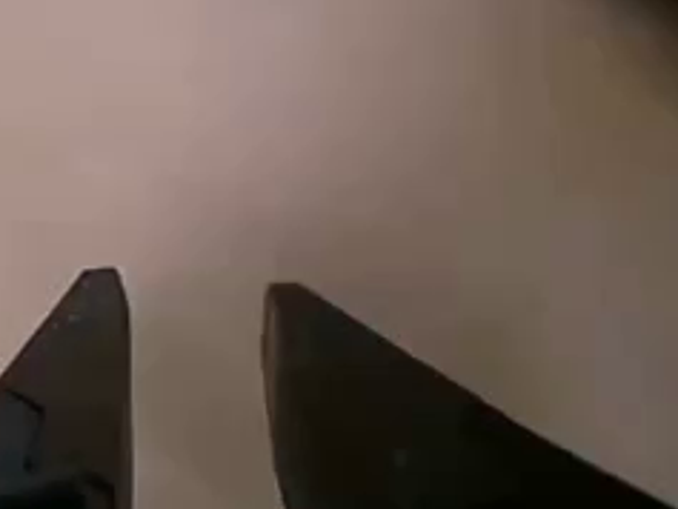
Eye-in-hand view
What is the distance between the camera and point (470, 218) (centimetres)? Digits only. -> 12.0
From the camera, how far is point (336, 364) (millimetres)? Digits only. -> 85
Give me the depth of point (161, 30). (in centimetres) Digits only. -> 11.9
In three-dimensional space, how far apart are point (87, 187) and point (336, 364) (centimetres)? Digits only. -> 5.1
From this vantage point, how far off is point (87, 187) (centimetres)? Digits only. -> 11.9
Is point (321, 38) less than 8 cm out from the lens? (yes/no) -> no
